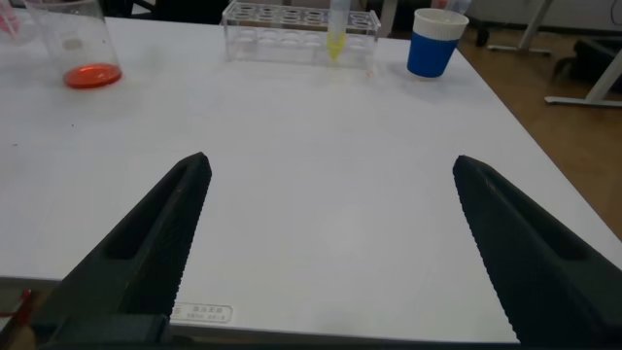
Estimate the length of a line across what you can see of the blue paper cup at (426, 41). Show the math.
True size: about 6.5 cm
Opposite edges: (411, 39), (455, 46)
Size in pixels = sqrt((455 - 411)^2 + (46 - 39)^2) = 45 px
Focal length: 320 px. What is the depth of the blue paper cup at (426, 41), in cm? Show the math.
Depth = focal length * true size / size in pixels = 320 * 6.5 / 45 = 46.2 cm
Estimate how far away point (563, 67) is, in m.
2.48
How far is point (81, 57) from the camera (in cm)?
39.1
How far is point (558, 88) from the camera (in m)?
2.20
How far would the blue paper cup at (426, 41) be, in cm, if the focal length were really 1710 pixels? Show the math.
Depth = focal length * true size / size in pixels = 1710 * 6.5 / 45 = 247.0 cm
